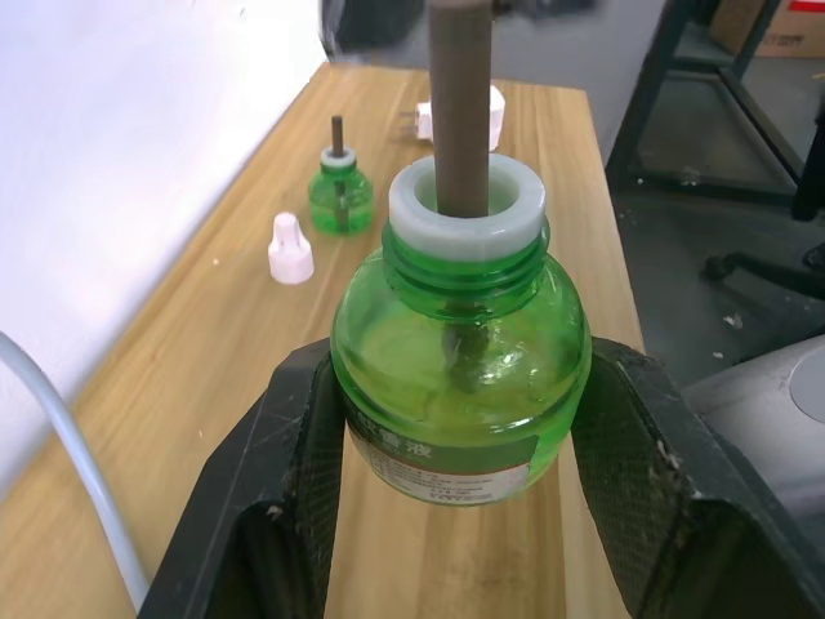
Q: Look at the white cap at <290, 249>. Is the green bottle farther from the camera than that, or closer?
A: closer
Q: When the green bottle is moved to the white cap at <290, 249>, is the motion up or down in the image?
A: up
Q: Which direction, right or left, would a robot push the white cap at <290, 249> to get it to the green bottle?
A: right
